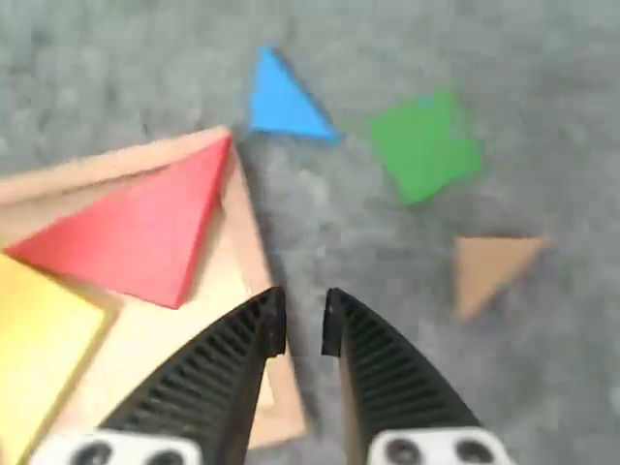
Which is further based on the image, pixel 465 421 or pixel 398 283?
pixel 398 283

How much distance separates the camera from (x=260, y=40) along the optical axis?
0.186 metres

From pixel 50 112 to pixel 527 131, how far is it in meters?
0.200

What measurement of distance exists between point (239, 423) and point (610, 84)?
0.665 ft

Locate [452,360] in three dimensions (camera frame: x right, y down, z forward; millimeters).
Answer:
(62, 56, 186)

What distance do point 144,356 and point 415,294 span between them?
0.114m

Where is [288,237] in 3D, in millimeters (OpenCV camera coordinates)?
(-7, 4, 185)

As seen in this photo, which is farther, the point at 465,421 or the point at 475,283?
the point at 475,283

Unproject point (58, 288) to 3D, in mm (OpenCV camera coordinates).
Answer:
(-96, 23, 172)

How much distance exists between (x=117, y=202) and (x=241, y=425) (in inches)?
4.39

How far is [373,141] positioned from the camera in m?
0.186

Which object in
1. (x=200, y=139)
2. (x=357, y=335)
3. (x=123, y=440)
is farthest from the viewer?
(x=200, y=139)

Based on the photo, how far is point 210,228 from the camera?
18.0 centimetres

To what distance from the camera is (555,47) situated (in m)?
0.189

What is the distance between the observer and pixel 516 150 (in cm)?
18.8

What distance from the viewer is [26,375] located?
172 mm

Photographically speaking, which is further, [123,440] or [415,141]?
[415,141]

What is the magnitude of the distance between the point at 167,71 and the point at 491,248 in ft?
0.504

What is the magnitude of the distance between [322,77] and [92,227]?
0.111m

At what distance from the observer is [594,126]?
0.620 ft

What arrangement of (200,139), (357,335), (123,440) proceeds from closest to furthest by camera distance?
1. (123,440)
2. (357,335)
3. (200,139)

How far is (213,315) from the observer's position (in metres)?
0.181

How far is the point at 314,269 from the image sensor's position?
185 millimetres
